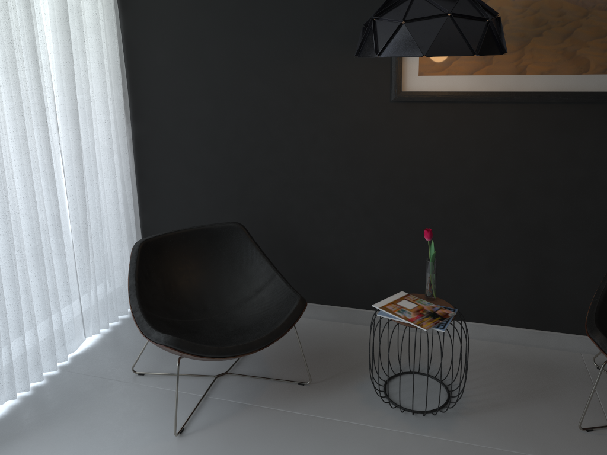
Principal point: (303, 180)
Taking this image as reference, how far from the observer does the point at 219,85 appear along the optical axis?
3.04 metres

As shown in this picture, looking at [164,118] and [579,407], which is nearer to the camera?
[579,407]

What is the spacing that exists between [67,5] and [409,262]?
225 centimetres

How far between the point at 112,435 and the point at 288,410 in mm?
770

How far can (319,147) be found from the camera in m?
2.96

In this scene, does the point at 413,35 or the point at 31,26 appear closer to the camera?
the point at 413,35

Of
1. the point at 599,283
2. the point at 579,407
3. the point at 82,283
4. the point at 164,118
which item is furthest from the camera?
the point at 164,118

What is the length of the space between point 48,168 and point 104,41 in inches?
32.7

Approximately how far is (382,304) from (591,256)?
1151 millimetres

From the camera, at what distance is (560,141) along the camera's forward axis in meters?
2.60

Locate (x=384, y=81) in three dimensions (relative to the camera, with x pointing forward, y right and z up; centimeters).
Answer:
(277, 43, 53)

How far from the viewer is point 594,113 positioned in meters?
2.52

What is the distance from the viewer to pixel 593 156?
2569mm

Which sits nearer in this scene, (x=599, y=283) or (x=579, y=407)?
(x=579, y=407)

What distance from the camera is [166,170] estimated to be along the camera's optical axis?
3277 millimetres

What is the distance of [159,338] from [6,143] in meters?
1.13

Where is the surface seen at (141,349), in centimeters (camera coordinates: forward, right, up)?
(265, -82, -86)

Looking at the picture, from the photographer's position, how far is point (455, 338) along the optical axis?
9.74 ft

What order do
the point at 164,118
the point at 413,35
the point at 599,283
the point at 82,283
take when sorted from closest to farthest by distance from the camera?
the point at 413,35
the point at 599,283
the point at 82,283
the point at 164,118

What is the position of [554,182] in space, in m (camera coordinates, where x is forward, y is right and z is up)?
(2.65, 1.27, -0.01)

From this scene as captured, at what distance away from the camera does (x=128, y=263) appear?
3298mm

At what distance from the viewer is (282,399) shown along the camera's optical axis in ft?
8.13

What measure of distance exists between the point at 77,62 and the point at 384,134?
1.69 metres
